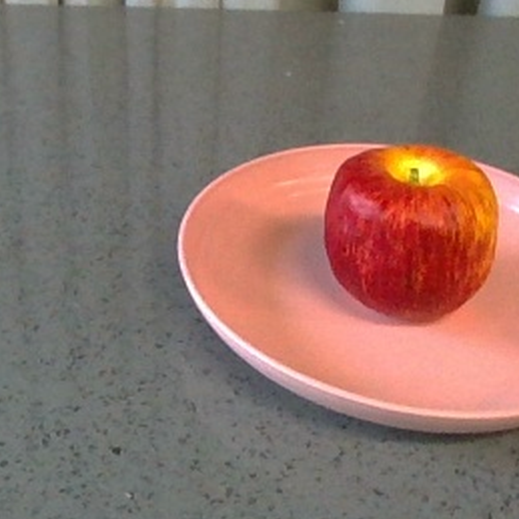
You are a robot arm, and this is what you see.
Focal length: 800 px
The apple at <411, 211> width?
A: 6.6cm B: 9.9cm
A
